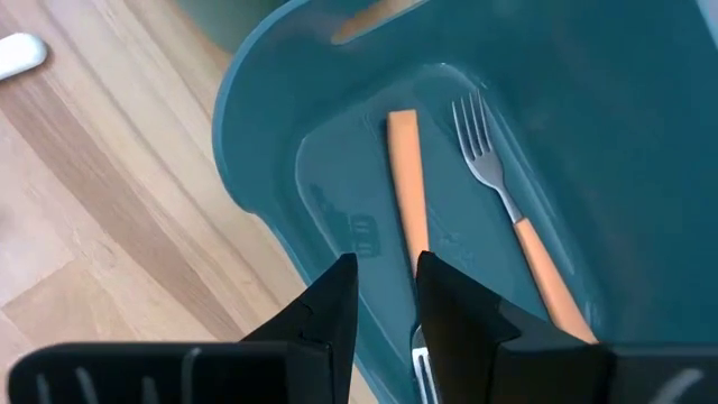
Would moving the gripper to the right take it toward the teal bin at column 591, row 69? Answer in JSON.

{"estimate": true}

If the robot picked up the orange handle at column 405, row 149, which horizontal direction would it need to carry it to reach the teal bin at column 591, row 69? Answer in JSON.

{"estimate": "right"}

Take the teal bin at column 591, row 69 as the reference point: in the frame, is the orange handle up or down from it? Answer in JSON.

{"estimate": "down"}

